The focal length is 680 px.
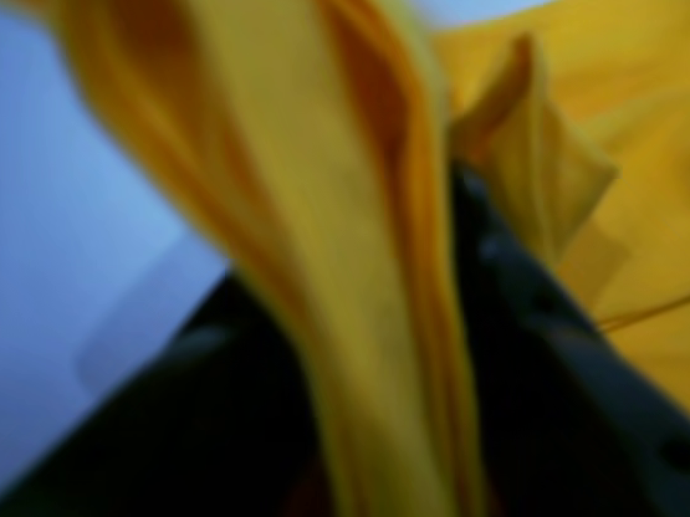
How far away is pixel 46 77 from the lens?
9.34 inches

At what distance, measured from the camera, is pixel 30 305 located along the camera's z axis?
231 millimetres

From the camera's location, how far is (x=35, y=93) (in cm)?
23.8

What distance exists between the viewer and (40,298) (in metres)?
0.23

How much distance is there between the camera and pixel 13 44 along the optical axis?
0.24 m

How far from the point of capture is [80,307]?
0.23 metres
